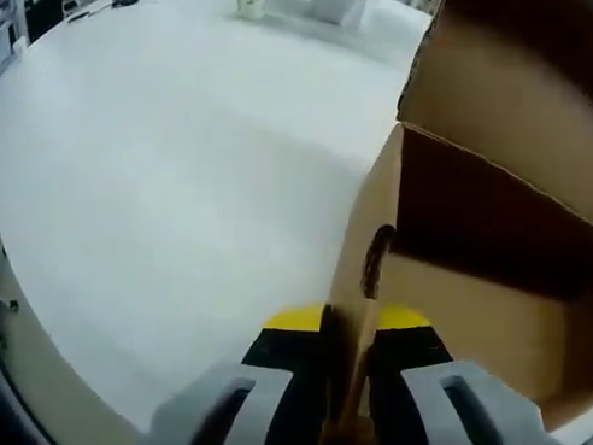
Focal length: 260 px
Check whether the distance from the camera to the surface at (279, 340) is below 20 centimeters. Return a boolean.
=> true
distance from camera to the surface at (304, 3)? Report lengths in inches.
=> 17.2 inches
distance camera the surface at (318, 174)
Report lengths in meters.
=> 0.207 meters
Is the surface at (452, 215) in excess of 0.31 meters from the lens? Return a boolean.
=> false
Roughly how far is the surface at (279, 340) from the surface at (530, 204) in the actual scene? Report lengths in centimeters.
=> 16.4 centimeters
